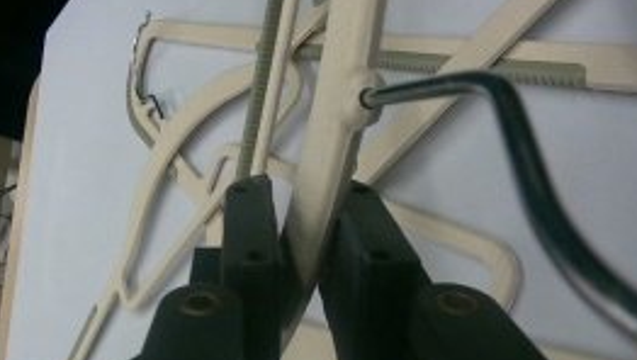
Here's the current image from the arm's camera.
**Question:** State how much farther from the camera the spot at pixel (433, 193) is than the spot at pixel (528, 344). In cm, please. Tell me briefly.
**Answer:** Estimated 10.8 centimeters.

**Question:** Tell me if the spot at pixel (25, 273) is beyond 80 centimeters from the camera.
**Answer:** no

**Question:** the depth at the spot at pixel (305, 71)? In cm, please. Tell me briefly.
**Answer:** I'd estimate 23.4 centimeters.

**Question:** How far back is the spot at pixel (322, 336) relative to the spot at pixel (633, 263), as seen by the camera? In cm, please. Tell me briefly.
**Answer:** The spot at pixel (322, 336) is farther by 5.2 centimeters.

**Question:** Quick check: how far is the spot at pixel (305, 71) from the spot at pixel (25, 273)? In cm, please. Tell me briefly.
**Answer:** Around 30.7 centimeters, point to point.

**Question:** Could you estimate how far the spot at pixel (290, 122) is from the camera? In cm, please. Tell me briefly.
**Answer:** Somewhere near 23.1 centimeters.

